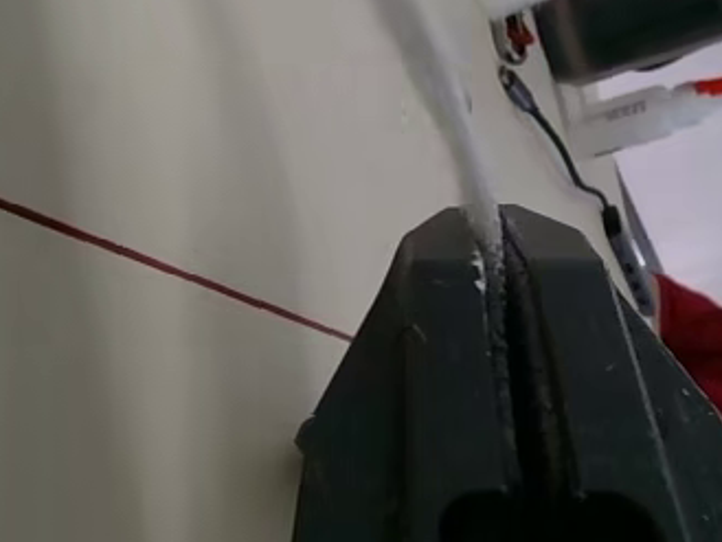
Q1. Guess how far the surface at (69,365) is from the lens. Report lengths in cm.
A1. 11.0 centimeters

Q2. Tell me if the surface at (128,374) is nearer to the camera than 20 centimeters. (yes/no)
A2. yes

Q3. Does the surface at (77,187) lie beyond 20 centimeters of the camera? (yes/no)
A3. no

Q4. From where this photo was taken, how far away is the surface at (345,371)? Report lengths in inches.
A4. 2.8 inches

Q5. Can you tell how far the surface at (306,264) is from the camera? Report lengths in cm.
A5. 17.3 centimeters

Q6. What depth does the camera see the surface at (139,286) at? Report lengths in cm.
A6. 12.6 centimeters

